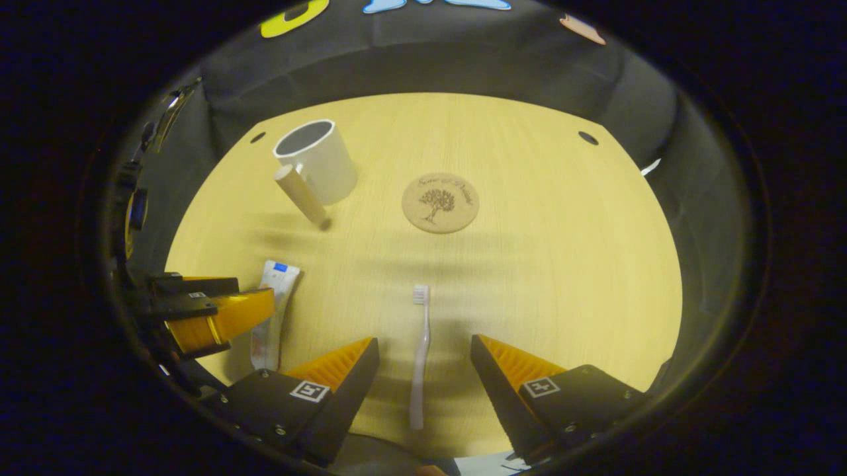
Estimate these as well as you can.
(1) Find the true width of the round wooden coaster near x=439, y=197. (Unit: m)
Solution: Best guess: 0.096 metres.
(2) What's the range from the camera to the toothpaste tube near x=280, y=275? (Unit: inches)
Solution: 7.9 inches from the camera.
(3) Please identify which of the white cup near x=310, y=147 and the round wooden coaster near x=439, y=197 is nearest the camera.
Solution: That would be the white cup.
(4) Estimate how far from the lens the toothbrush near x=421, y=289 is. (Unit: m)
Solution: About 0.209 metres from the camera.
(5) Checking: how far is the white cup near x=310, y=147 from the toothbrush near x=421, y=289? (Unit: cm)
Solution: Somewhere around 20.0 centimetres.
